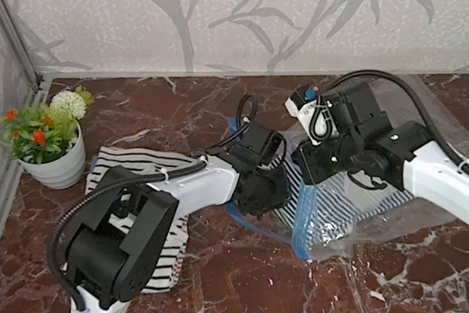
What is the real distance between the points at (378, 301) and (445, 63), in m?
0.654
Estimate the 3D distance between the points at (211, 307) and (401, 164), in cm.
46.3
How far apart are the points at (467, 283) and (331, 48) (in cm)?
59.9
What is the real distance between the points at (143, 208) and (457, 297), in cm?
61.3
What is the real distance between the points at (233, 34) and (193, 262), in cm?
53.3
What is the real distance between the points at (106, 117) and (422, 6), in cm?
76.3
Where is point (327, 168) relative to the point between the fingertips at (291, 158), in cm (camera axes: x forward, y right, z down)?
-10.6, 4.7, 0.7
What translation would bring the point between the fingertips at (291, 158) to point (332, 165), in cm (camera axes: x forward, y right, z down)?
-12.3, 5.3, 0.1
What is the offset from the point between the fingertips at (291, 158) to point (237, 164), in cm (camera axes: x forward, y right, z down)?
-11.6, -8.9, -0.1
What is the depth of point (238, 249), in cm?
94.9
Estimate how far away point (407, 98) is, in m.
0.695
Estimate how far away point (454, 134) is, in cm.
111.4
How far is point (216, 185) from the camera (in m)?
0.684
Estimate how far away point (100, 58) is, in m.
1.240
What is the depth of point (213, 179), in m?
0.697
